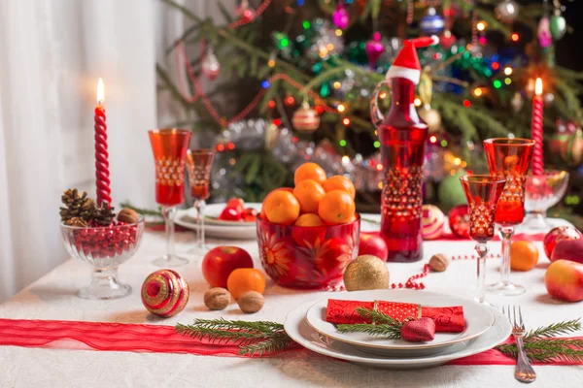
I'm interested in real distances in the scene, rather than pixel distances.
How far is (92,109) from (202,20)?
2.80ft

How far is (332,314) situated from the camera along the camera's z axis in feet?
2.90

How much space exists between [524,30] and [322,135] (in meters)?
1.06

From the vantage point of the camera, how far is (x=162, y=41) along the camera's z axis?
2881 mm

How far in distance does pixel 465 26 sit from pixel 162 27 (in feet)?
4.23

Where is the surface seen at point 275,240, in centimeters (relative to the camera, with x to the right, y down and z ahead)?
(-3, 8, 115)

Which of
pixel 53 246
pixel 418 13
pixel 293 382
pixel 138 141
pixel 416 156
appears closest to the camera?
pixel 293 382

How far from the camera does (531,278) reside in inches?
47.6

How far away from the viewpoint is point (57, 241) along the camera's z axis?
6.26ft

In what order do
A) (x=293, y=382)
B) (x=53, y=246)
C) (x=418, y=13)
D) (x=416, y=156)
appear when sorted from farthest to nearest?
(x=418, y=13)
(x=53, y=246)
(x=416, y=156)
(x=293, y=382)

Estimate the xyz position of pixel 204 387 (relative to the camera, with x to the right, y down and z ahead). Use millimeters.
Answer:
(-97, 217, 776)

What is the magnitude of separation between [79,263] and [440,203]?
1.82 meters

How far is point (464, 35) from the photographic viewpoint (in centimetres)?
313

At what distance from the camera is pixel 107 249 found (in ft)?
3.58

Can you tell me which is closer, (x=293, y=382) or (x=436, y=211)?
(x=293, y=382)

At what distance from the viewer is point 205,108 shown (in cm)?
296

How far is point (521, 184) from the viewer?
45.0 inches

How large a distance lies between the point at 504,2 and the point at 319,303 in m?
2.04

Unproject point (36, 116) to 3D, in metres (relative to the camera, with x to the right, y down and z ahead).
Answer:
(-0.61, -0.19, 1.67)

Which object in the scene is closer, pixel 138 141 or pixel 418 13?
pixel 138 141

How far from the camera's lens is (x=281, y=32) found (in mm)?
3109

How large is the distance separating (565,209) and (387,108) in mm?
864
